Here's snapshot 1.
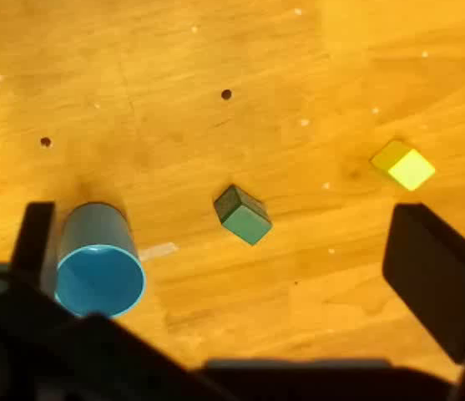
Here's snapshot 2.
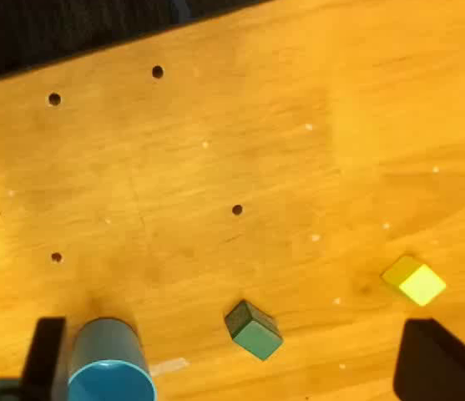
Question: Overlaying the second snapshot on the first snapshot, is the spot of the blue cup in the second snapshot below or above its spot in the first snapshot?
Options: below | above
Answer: below

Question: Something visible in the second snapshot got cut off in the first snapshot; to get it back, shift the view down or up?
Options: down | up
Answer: up

